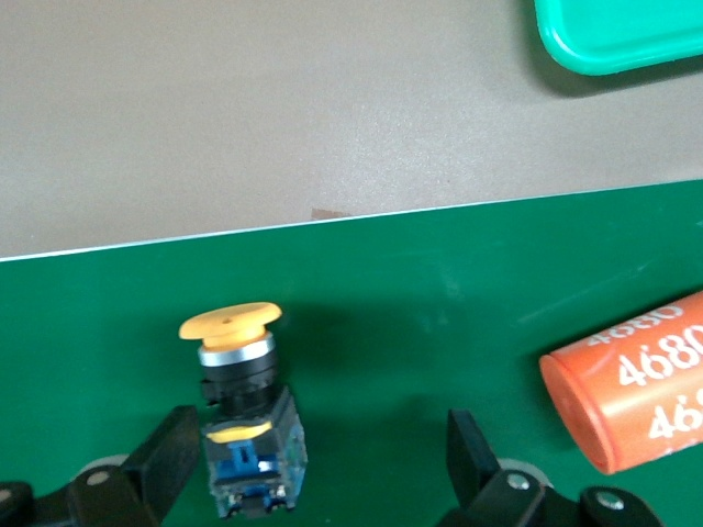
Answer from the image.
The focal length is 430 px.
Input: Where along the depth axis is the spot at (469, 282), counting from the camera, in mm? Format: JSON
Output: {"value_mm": 179}
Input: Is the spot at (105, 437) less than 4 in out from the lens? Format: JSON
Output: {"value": false}
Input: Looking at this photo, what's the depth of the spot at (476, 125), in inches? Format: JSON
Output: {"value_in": 9.6}
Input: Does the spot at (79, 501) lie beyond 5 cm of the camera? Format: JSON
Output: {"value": true}
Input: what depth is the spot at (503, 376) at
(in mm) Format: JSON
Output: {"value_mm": 180}
